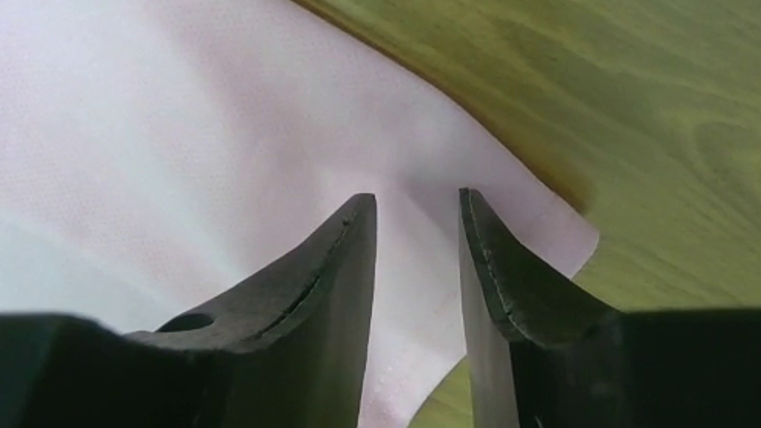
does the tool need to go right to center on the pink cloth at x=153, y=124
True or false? false
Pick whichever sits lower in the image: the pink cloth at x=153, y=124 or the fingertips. the fingertips
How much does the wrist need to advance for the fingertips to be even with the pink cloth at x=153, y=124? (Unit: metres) 0.026 metres
